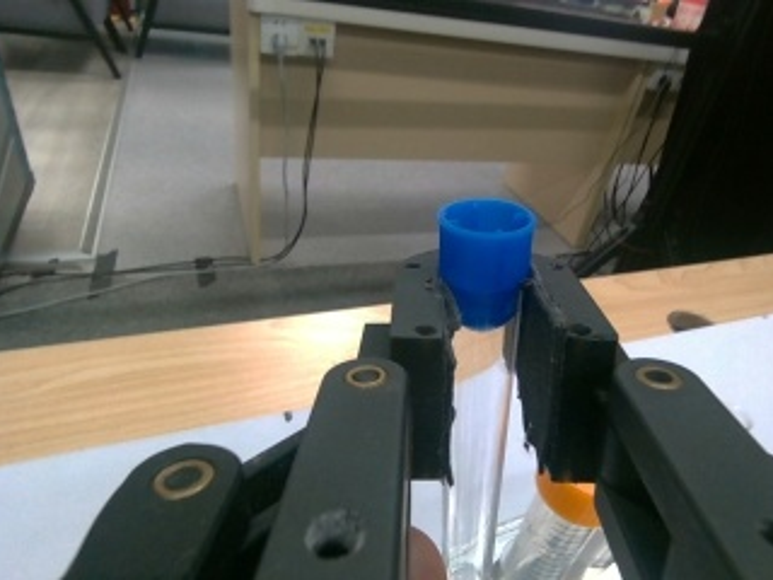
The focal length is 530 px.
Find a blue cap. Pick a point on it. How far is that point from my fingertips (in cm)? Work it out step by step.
Where the fingertips would meet: at (471, 299), depth ≈ 11.2 cm
Blue cap: at (486, 257), depth ≈ 9.4 cm
Forward = object depth − fingertip depth = 9.4 − 11.2 = -1.8 cm
Right of the fingertips ≈ 0.1 cm
Down from the fingertips ≈ -0.8 cm
Distance = √(forward² + right² + down²) = √((-1.8)² + 0.1² + (-0.8)²) = 2.0 cm
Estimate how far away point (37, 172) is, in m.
1.799
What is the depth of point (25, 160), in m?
1.525
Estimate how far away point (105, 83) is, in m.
2.676
